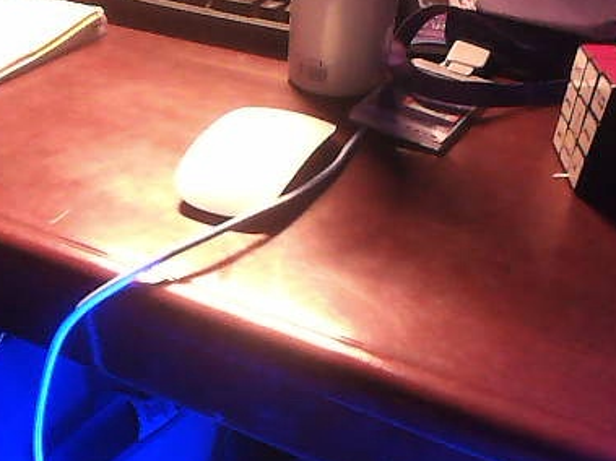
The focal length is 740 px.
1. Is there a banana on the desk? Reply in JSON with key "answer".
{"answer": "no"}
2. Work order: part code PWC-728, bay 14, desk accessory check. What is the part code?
The part code is PWC-728.
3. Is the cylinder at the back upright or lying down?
The cylinder is standing upright.
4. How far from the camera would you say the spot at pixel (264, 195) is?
35.1 cm, roughly.
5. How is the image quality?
Grainy, with overexposed highlights
